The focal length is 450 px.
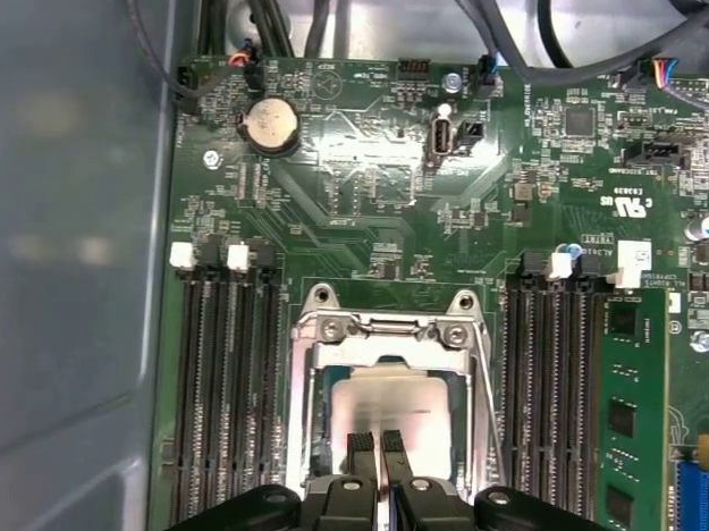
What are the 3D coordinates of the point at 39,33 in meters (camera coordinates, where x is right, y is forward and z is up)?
(-0.076, 0.107, 0.056)

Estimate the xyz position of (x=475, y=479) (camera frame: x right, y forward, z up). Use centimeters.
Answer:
(4.5, 16.7, -8.0)

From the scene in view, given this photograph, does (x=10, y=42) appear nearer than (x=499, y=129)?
Yes

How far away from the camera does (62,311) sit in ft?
0.392

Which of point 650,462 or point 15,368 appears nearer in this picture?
point 15,368

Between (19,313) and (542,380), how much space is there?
0.167m

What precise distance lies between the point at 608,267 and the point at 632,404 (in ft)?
0.174

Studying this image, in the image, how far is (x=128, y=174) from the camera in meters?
0.151

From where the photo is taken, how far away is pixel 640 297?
0.151 meters

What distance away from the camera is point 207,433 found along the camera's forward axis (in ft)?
0.555

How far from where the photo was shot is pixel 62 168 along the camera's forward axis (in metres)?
0.117

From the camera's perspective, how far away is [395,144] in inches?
7.10

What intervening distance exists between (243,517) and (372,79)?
6.27 inches

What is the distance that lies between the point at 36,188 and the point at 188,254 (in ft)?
0.186

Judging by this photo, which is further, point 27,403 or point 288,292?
point 288,292

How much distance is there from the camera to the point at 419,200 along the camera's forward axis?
0.178 m

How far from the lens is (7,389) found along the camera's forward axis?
0.100 metres
